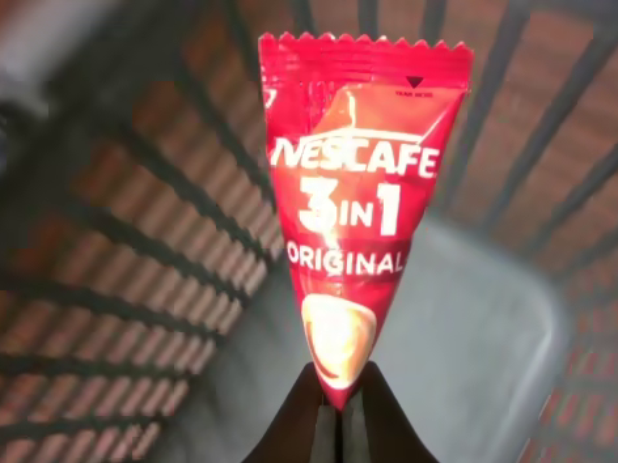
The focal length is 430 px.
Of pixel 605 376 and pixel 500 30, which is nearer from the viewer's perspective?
pixel 500 30

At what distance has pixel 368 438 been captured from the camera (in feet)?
0.199

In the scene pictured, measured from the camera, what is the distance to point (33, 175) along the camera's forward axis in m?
0.157

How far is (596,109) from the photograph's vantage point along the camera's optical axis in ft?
0.582

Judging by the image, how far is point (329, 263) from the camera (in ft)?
0.234

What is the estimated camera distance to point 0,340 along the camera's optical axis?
172 mm

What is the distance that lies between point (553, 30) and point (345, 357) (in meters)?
0.170

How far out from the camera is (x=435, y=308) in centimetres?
32.0

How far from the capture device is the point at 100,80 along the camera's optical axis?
16.4 centimetres

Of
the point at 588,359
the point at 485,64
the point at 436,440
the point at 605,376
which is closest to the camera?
the point at 485,64

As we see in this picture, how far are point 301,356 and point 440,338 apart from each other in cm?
10.5

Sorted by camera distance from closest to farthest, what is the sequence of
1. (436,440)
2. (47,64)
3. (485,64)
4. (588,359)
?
(47,64) → (485,64) → (588,359) → (436,440)

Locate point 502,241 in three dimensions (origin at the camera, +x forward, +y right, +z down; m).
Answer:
(0.302, 0.142, 0.007)

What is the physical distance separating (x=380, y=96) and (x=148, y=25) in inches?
5.51

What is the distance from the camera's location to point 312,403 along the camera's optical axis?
0.073m

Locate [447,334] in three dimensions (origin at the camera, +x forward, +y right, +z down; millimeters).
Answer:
(313, 104, 78)

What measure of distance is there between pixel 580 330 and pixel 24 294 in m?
0.312

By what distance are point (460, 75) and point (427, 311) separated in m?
0.275

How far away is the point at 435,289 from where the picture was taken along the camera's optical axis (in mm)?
323

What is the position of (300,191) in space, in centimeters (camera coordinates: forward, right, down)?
(7.1, -0.1, -0.7)

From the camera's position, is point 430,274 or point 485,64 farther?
point 430,274

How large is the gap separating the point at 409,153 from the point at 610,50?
146mm

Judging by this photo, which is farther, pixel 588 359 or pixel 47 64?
pixel 588 359
